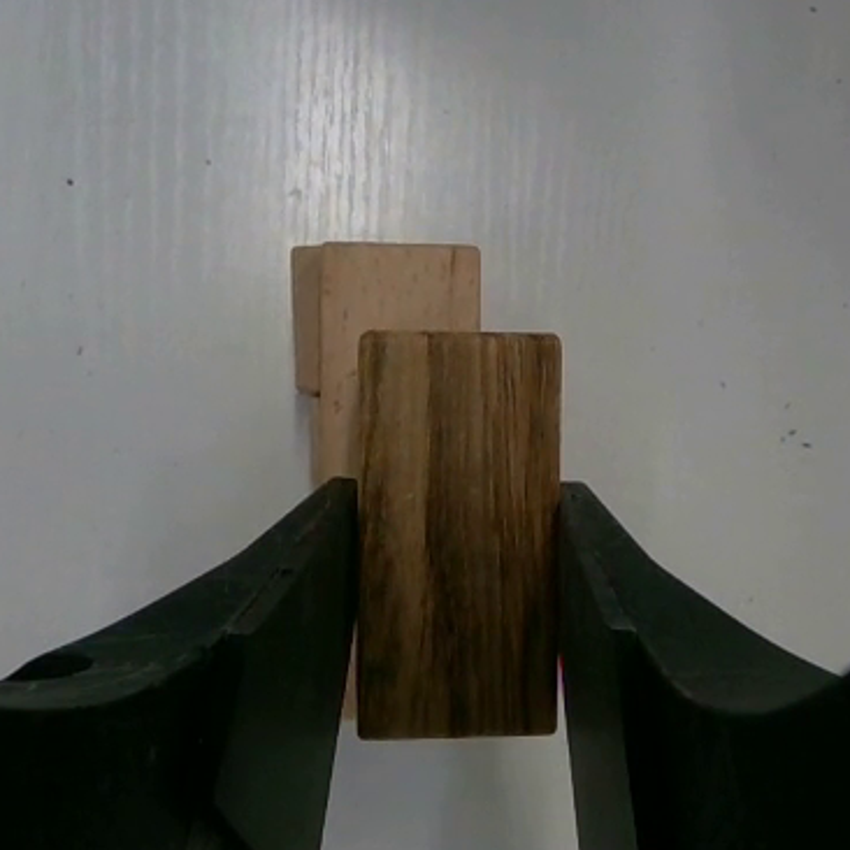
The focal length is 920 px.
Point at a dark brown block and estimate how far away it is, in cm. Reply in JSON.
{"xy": [458, 409], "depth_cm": 13.2}
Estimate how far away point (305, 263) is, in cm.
18.1
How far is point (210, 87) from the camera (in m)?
0.206
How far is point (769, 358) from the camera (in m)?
0.231
